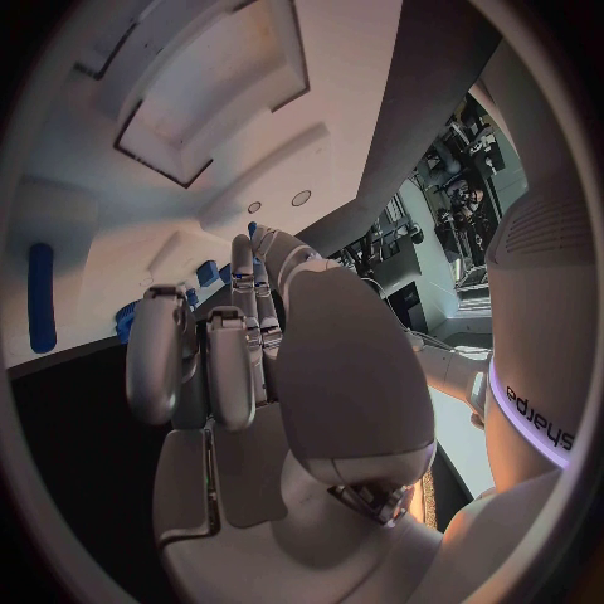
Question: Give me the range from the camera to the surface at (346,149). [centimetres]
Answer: 12.4 centimetres.

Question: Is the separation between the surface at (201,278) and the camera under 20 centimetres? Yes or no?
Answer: Yes.

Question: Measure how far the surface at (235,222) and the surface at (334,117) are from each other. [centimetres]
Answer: 10.3 centimetres.

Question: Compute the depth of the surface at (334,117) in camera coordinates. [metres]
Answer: 0.087 metres.

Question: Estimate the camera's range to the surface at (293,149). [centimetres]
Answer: 9.6 centimetres.

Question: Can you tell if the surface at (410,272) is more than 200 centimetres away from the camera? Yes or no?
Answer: No.

